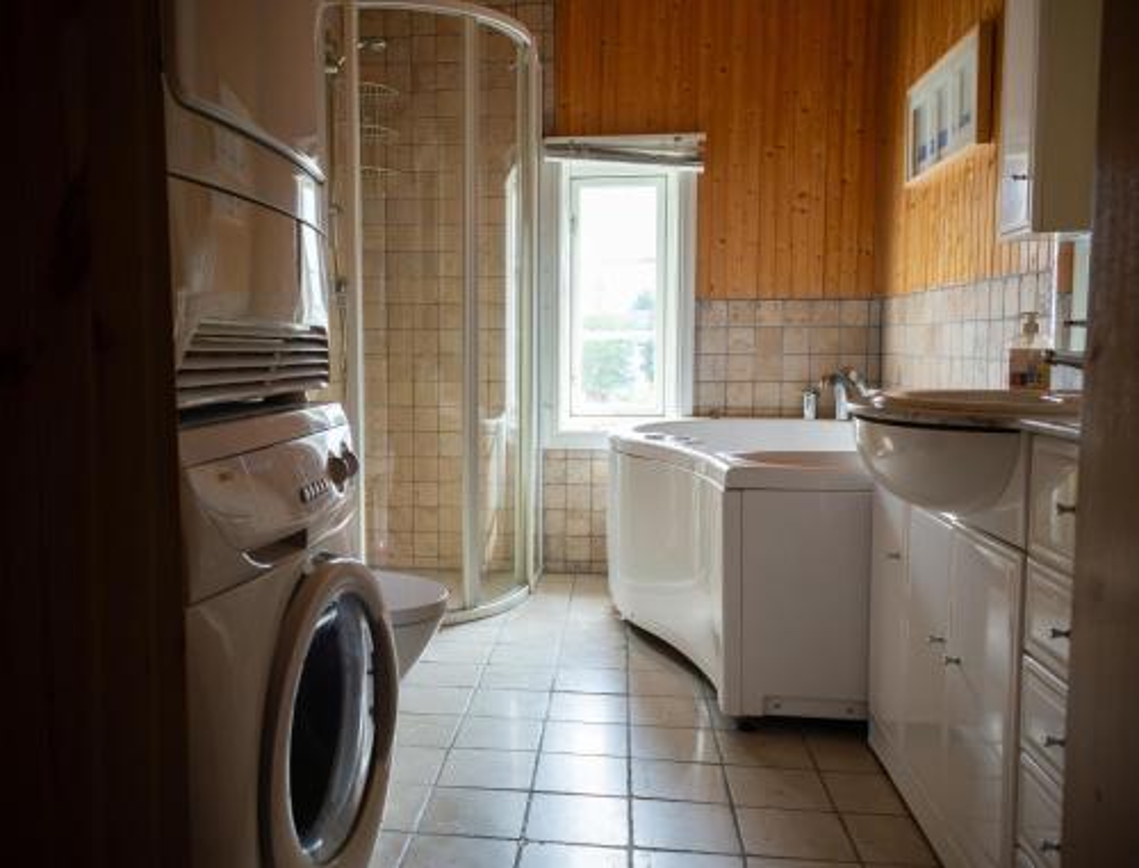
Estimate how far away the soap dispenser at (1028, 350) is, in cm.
220.5
